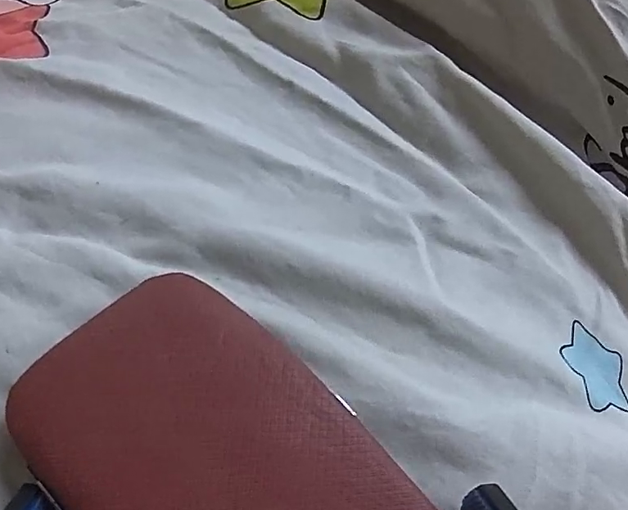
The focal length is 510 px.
Q1. What's the depth to the surface at (612, 458)?
A1. 12.7cm.

Q2. What's the distance from my viewpoint to the surface at (112, 73)?
A2. 17.5cm.

Q3. Could you figure out which of the surface at (261, 12) and the surface at (442, 427) is farther away?
A3. The surface at (261, 12).

